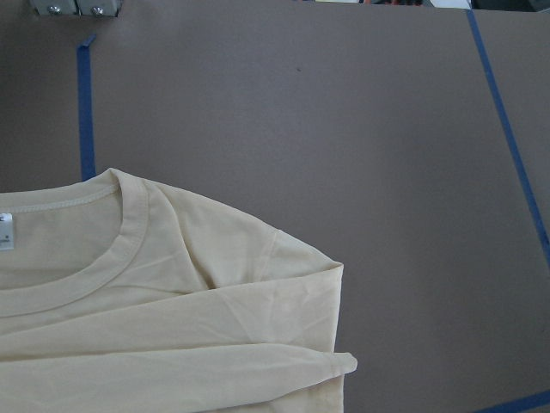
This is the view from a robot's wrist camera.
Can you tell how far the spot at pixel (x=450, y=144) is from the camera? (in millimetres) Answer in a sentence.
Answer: I'd estimate 371 mm.
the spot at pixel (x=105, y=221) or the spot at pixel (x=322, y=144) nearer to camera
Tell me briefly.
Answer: Looks like the spot at pixel (x=105, y=221).
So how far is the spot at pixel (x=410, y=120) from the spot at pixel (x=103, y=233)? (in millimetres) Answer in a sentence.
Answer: My estimate is 282 mm.
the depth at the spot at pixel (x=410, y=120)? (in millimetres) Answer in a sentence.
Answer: The camera is 372 mm from the spot at pixel (x=410, y=120).
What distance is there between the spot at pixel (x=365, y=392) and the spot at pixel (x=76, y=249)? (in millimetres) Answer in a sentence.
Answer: That's roughly 236 mm.
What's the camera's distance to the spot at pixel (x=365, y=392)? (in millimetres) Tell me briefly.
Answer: Around 294 mm.
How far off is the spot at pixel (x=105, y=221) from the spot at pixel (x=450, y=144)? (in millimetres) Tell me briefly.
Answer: Approximately 307 mm.
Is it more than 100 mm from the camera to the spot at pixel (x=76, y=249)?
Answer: yes
